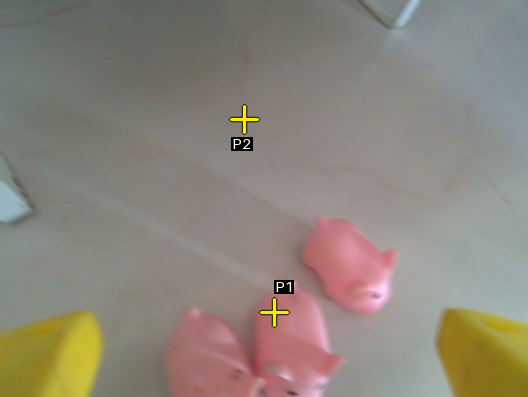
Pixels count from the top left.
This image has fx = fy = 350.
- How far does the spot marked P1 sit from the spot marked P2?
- Approx. 11.5 centimeters
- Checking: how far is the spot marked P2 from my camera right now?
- Approx. 20.7 centimeters
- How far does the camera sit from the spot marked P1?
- Approx. 14.0 centimeters
